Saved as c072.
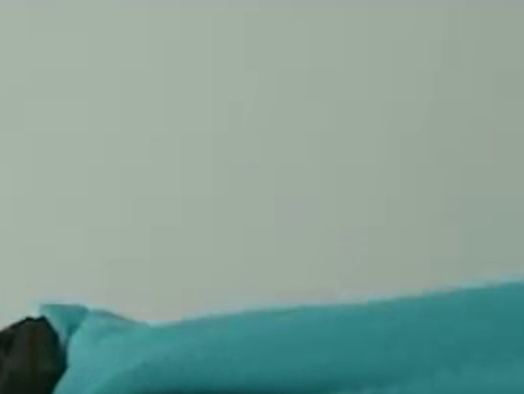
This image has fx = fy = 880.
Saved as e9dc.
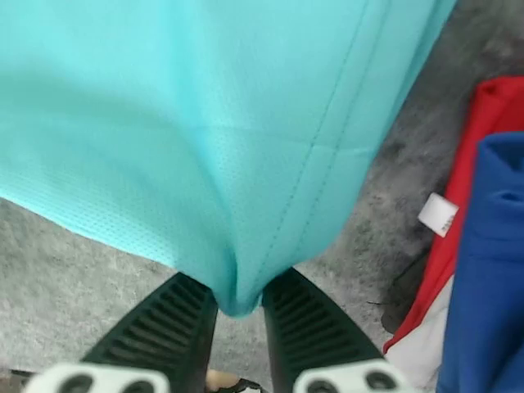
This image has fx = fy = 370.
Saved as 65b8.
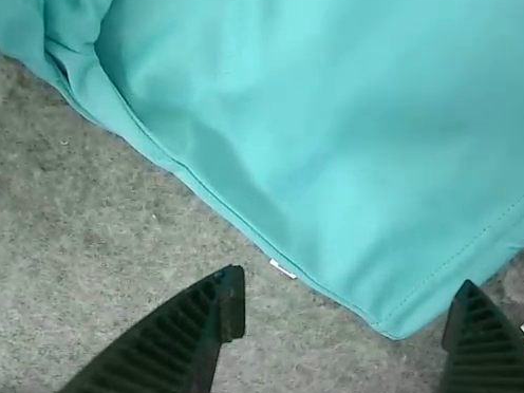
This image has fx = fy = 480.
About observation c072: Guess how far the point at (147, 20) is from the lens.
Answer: Approximately 14.4 in.
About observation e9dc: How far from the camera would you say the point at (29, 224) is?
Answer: 7.7 in, roughly.
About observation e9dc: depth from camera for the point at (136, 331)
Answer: About 3.5 in.
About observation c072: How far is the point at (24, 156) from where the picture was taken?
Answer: It's 14.9 in away.
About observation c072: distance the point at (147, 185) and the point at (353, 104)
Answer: I'd say 3.6 in.
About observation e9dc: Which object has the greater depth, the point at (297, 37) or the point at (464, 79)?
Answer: It would be the point at (464, 79).
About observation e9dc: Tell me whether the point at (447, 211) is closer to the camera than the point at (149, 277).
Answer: yes
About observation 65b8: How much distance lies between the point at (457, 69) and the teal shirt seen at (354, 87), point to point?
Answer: They're about 1.4 in apart.
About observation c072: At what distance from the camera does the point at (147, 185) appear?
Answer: I'd say 14.9 in.
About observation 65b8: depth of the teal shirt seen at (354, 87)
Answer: It's 6.6 in away.
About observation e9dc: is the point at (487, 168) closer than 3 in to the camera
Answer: no
